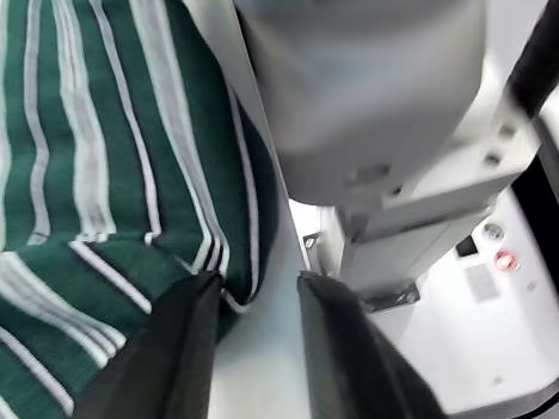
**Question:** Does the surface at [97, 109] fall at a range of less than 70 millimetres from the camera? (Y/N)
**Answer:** N

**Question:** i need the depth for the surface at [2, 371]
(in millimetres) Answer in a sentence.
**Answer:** The surface at [2, 371] lies at roughly 90 millimetres from the camera.

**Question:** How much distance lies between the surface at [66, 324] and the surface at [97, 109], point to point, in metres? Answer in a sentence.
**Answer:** The segment joining the surface at [66, 324] and the surface at [97, 109] has a length of 0.078 metres.

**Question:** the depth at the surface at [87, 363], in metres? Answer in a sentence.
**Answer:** The distance from the camera to the surface at [87, 363] is 0.089 metres.

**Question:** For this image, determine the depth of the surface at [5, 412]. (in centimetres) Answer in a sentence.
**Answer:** In camera coordinates, the surface at [5, 412] has a depth of 8.7 centimetres.

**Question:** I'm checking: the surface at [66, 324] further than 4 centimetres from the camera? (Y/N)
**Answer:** Y

